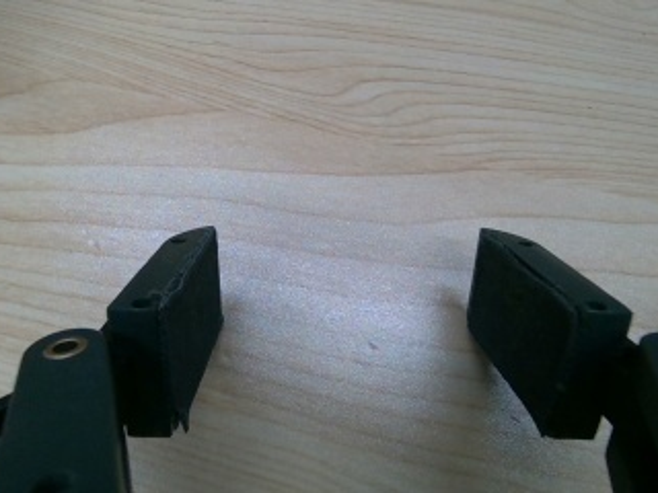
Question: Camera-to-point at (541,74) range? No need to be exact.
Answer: 151 millimetres

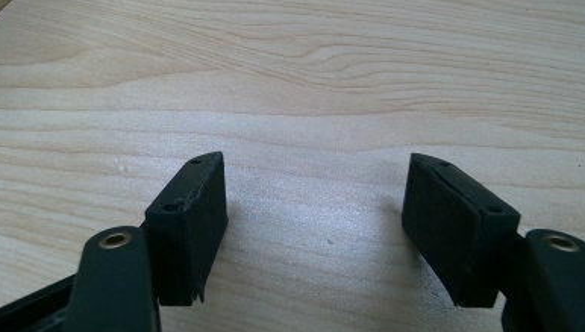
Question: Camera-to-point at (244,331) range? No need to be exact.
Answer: 90 millimetres

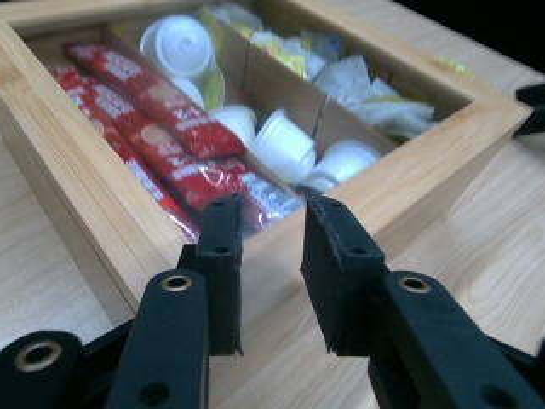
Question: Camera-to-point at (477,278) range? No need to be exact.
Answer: 249 millimetres

